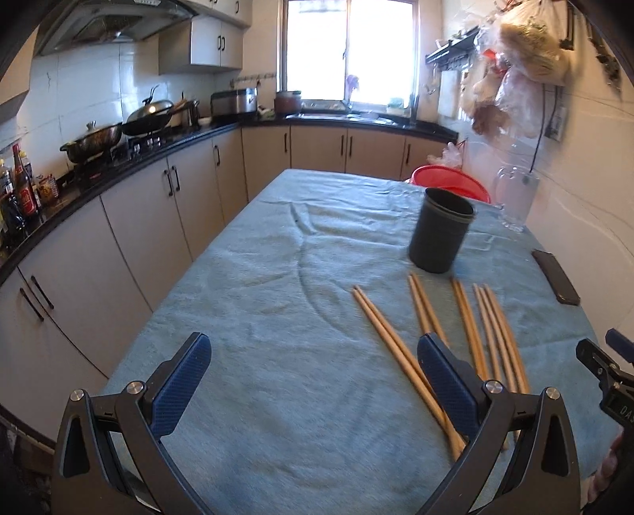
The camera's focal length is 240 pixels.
Would you say the point at 188,316 or the point at 170,202 is farther from the camera?
The point at 170,202
Compute the depth of the point at 192,89 in camera coordinates. [cm]
Approximately 139.6 cm
How much farther from the camera is the point at 197,72 than the point at 425,365 (cm)?
Approximately 121.7 cm
Which of the point at 172,138 and the point at 350,357 is at the front, depth-wise?
The point at 350,357
